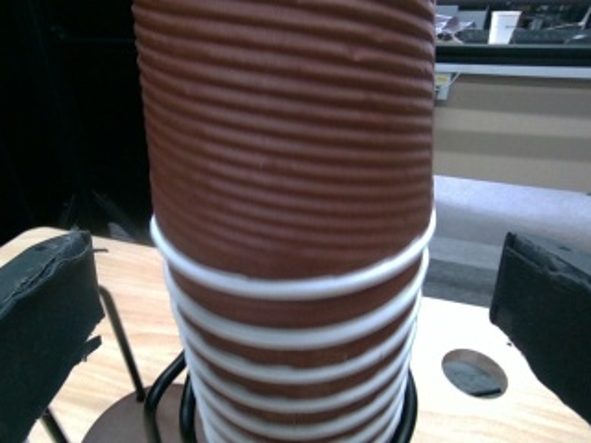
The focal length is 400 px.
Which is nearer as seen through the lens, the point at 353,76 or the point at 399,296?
the point at 353,76

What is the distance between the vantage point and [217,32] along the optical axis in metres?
0.075

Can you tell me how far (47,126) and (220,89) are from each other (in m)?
1.363

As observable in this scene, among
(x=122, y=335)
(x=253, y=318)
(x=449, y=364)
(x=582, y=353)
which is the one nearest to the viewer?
(x=582, y=353)

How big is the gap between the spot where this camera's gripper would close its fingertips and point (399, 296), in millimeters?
33

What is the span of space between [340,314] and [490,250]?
172.3 centimetres

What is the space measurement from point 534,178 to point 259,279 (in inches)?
59.03

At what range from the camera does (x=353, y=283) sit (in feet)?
0.328

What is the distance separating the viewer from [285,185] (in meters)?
0.086

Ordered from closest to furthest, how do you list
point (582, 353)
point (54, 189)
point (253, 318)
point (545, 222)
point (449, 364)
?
1. point (582, 353)
2. point (253, 318)
3. point (449, 364)
4. point (54, 189)
5. point (545, 222)

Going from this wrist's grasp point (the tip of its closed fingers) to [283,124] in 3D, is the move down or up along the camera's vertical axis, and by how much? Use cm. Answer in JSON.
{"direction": "up", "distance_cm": 2.6}

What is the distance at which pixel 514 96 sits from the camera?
4.138 ft

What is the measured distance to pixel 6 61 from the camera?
1039 mm

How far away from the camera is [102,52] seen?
1.081 m

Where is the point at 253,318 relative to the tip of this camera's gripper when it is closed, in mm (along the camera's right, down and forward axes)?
(-10, 18, -11)

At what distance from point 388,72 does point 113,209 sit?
1.426 meters

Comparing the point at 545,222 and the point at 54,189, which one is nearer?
the point at 54,189

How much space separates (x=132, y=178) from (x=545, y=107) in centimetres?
130.4

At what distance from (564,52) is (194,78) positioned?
1.034 m

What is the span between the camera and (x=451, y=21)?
1426 mm

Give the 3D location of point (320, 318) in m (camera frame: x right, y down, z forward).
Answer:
(0.006, 0.024, 0.102)

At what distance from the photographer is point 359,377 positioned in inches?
4.70

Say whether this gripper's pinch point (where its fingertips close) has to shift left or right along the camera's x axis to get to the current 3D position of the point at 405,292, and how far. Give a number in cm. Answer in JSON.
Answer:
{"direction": "right", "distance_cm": 3.1}

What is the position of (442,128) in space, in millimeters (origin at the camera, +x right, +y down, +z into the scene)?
(476, -305, 1354)

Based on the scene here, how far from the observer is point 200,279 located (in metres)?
0.101

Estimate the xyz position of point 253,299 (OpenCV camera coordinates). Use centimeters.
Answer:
(-1.0, 1.9, 9.8)
